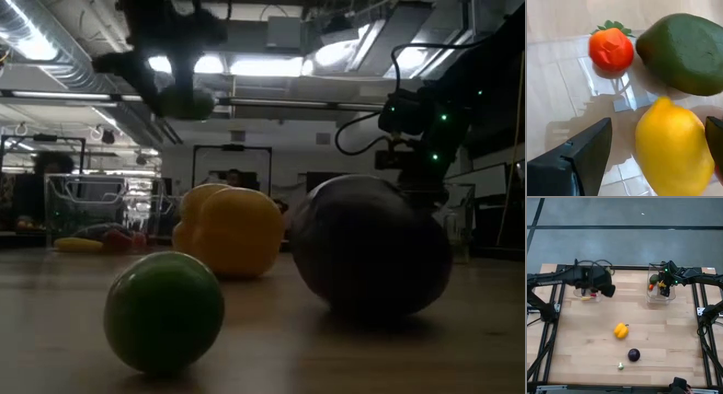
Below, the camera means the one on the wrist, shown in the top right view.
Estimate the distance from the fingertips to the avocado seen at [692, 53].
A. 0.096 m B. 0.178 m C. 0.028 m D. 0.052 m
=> D.
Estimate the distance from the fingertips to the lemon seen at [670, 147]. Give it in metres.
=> 0.014 m
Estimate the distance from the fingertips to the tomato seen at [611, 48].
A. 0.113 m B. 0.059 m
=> B.
